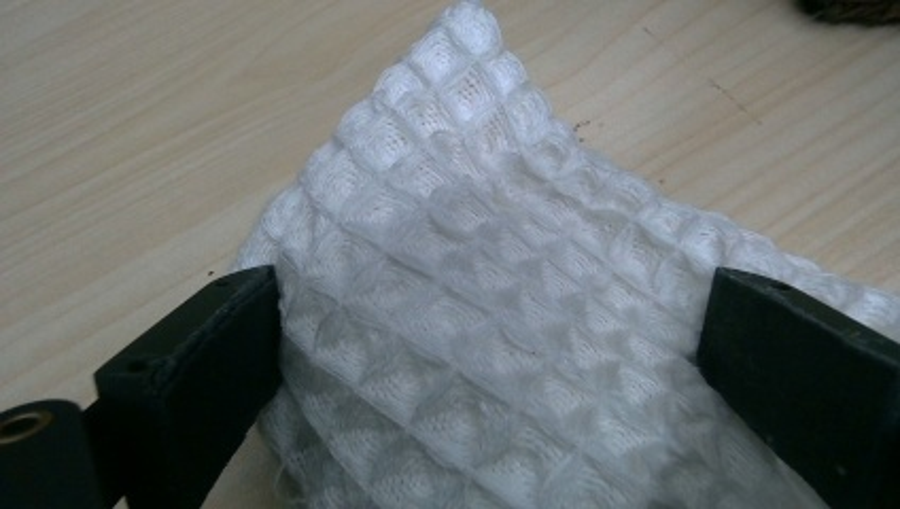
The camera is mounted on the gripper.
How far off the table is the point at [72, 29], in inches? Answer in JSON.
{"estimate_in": 0.0}
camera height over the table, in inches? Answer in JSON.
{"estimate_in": 4.3}
